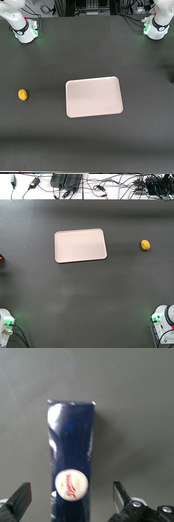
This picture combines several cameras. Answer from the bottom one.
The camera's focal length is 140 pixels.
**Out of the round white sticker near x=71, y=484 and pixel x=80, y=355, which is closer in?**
the round white sticker near x=71, y=484

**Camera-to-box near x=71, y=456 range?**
15 centimeters

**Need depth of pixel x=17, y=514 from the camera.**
11 centimeters

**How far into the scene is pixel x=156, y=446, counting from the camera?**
27 centimeters

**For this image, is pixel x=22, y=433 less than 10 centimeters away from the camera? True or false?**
false

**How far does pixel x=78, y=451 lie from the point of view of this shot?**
15 centimeters

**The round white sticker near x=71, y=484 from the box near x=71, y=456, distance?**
3 centimeters

